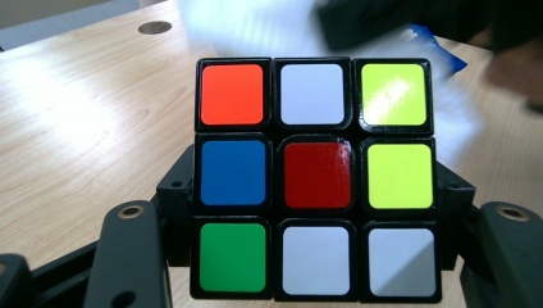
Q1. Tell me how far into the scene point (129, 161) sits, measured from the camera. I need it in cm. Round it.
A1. Approx. 23cm.

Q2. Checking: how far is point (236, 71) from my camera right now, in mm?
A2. Approx. 73mm.

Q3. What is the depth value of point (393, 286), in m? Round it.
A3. Approx. 0.07m.

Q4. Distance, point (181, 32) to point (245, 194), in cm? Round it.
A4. Approx. 41cm.

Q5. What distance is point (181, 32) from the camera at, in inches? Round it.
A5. Approx. 16in.

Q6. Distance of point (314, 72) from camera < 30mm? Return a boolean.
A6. False

